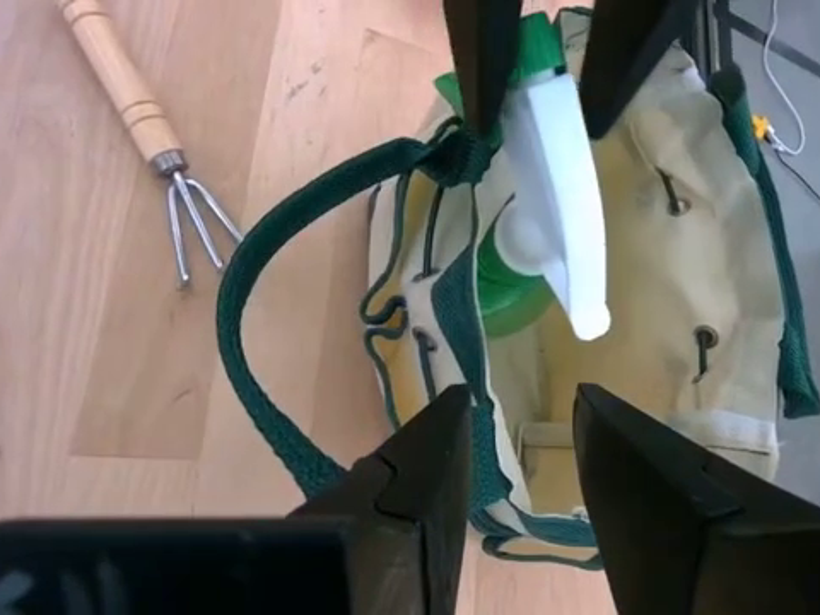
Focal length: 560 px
Query: Sliding the green-and-white spray bottle at pixel [552, 190] straight sideways out of the frame, which way is the longer trip, left or right?
Result: Left
Query: If a curtain were drawn across the photo starting from the left edge, would the tan gardening bag at pixel [668, 257] be hidden before the centre is?
Result: No
